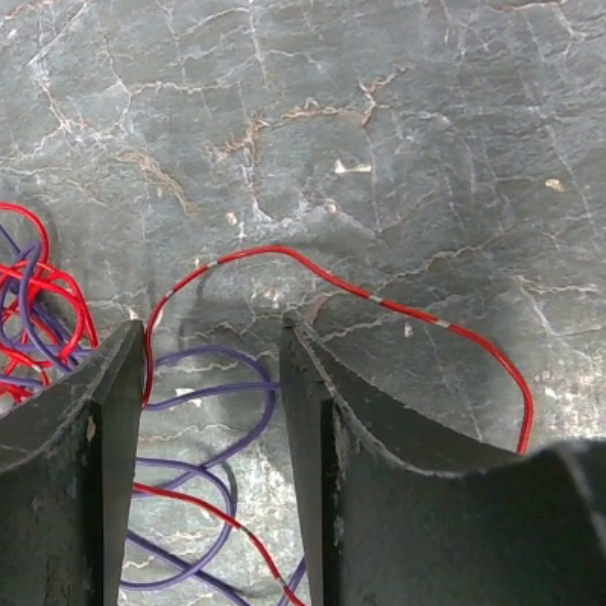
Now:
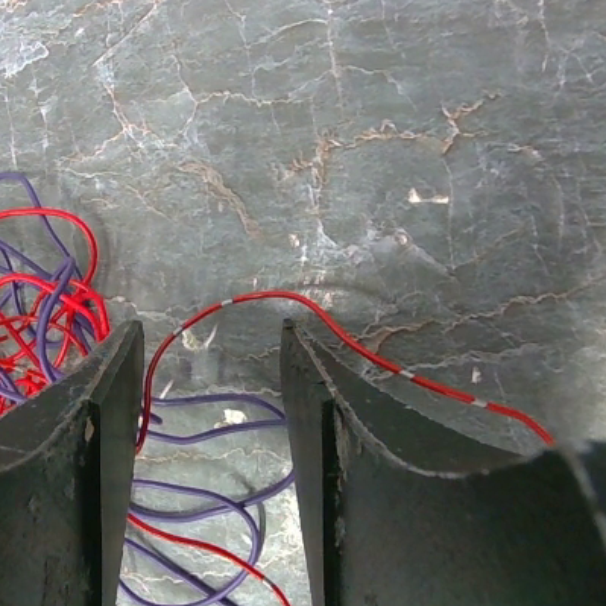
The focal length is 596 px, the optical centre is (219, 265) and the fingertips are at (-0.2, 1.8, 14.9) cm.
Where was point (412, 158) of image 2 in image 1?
[335, 132]
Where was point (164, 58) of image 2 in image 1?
[97, 54]
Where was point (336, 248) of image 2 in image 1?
[271, 222]
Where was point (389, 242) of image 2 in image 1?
[320, 212]
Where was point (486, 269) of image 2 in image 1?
[410, 229]
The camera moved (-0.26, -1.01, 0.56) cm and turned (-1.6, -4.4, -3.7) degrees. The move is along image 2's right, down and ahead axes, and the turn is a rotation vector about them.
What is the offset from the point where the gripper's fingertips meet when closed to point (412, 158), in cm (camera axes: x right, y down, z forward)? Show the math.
Match in image 1: (335, 132)
Lens distortion: small
With the camera's turn undone = (335, 132) rotated by (1.6, 4.4, 3.7) degrees = (393, 121)
Parallax in y = 121 - 158 = -37 px
Pixels from centre = 121 - 265 = -144 px
Depth = (focal length * move down - pixels from centre * move ahead) / parallax = (596 * (-1.01) - (-144) * 0.56) / (-37) = (-601.96 - (-80.64)) / (-37) = -521.32 / (-37) = 14.1 cm
Right of the camera = (x - centre x) * depth / focal length = (412 - 219) * 14.1 / 596 = 4.6 cm
Down from the camera = (y - centre y) * depth / focal length = (158 - 265) * 14.1 / 596 = -2.5 cm
Offset = (right, down, depth) - fingertips = (4.6, -2.5, 14.1) - (-0.2, 1.8, 14.9) = (4.8, -4.3, -0.8) cm
Between the fingers? no
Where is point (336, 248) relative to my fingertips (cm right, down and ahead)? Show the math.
Match in image 1: (271, 222)
Lens distortion: small
With the camera's turn undone = (271, 222) rotated by (1.6, 4.4, 3.7) degrees = (321, 210)
Parallax in y = 210 - 248 = -38 px
Pixels from centre = 210 - 265 = -55 px
Depth = (focal length * move down - pixels from centre * move ahead) / parallax = (596 * (-1.01) - (-55) * 0.56) / (-38) = (-601.96 - (-30.8)) / (-38) = -571.16 / (-38) = 15.0 cm
Right of the camera = (x - centre x) * depth / focal length = (336 - 219) * 15.0 / 596 = 2.9 cm
Down from the camera = (y - centre y) * depth / focal length = (248 - 265) * 15.0 / 596 = -0.4 cm
Offset = (right, down, depth) - fingertips = (2.9, -0.4, 15.0) - (-0.2, 1.8, 14.9) = (3.1, -2.2, 0.1) cm
Between the fingers? no
